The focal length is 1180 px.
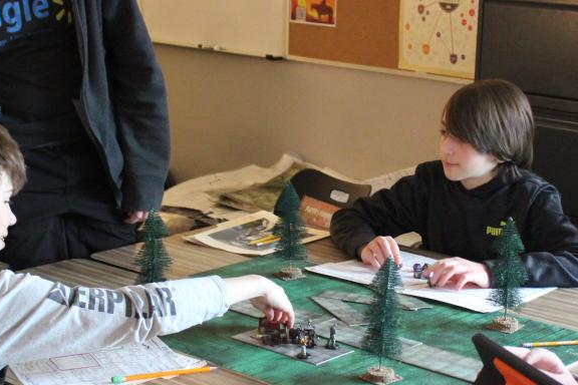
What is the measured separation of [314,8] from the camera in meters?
4.86

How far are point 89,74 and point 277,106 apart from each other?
2.49 m

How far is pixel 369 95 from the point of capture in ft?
15.5

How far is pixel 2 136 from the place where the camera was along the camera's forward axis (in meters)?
1.95

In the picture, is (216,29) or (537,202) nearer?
(537,202)

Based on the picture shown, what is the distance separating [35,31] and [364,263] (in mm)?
909

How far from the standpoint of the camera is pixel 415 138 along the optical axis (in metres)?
4.57

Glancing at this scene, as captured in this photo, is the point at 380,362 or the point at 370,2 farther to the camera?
the point at 370,2

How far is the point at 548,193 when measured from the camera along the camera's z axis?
2.65 metres

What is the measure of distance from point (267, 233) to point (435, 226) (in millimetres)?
395

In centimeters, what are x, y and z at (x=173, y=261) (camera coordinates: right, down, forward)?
(-24, 14, 249)

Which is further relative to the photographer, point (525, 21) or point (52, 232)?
point (525, 21)

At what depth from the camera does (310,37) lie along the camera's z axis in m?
4.90

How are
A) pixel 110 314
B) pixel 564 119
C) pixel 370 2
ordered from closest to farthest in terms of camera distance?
pixel 110 314 < pixel 564 119 < pixel 370 2

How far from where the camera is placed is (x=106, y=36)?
2782 mm

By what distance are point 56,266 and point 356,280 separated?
63 cm

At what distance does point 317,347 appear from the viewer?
78.4 inches

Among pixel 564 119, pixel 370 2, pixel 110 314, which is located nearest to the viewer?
pixel 110 314

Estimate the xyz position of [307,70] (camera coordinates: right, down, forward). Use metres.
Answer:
(0.08, -0.51, 4.97)

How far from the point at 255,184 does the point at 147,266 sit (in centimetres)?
267

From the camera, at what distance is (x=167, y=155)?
2.87 m

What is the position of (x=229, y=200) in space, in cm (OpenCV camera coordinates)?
(-25, 3, 492)

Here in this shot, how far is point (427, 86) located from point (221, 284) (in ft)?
8.60
